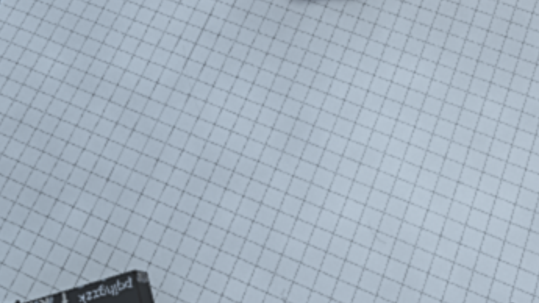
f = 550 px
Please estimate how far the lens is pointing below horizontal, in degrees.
75 deg
